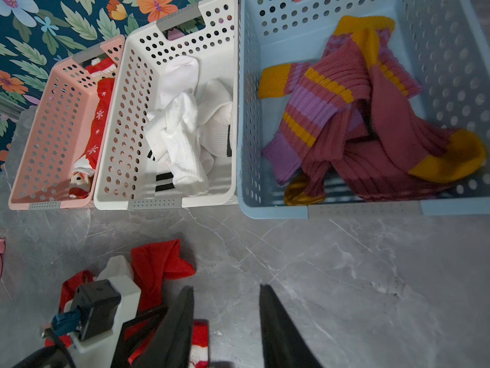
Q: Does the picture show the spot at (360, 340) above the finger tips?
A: No.
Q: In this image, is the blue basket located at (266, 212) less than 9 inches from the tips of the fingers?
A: Yes.
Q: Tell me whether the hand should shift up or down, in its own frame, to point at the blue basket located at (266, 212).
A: Down.
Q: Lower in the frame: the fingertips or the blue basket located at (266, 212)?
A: The fingertips.
